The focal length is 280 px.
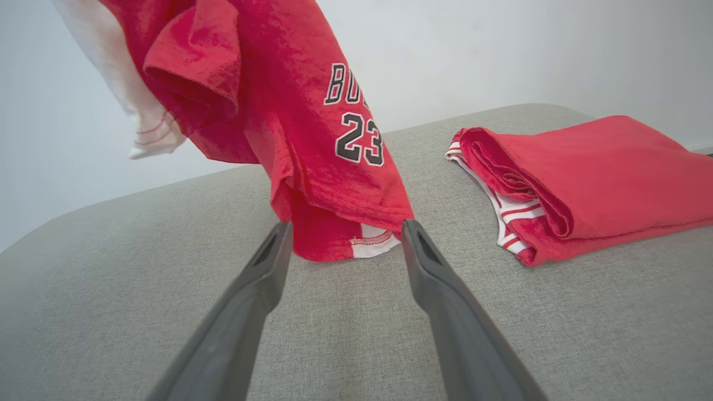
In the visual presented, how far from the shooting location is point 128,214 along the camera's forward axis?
393 millimetres

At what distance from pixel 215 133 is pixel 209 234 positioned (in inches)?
6.22

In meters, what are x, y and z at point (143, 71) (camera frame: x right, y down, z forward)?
(-0.097, -0.068, 0.121)

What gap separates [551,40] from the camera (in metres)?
0.527

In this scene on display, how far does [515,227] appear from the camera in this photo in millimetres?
205

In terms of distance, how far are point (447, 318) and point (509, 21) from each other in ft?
2.150

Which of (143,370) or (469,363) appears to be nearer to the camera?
(469,363)

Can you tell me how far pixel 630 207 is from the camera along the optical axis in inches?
7.23

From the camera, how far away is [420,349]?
16.8 centimetres

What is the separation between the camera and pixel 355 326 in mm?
187

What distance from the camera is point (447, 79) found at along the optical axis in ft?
1.859

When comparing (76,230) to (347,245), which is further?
(76,230)

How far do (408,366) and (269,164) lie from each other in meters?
0.154

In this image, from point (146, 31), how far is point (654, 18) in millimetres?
850

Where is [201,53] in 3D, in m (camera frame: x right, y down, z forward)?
(-0.076, -0.082, 0.132)

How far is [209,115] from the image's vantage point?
0.151 metres

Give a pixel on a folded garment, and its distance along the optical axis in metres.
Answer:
(580, 177), 0.203 metres

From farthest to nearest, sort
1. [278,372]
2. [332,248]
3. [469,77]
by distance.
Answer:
[469,77]
[332,248]
[278,372]
